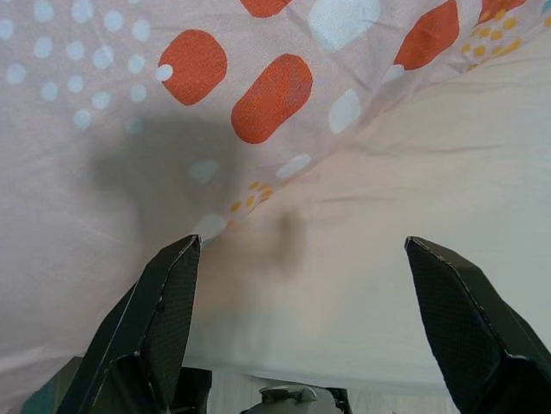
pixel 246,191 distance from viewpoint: 0.195 m
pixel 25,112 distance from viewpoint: 0.145 m
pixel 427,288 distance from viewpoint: 0.099 m
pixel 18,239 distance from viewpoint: 0.160 m
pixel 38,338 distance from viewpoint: 0.199 m
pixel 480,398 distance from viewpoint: 0.074 m
